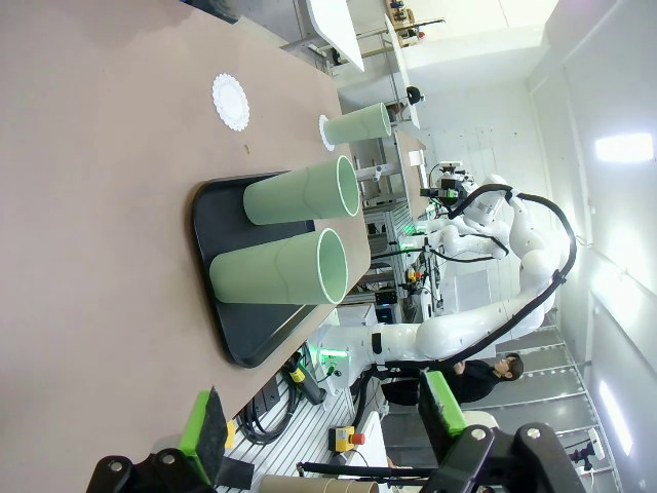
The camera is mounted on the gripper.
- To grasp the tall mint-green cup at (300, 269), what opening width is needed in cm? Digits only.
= 7.2
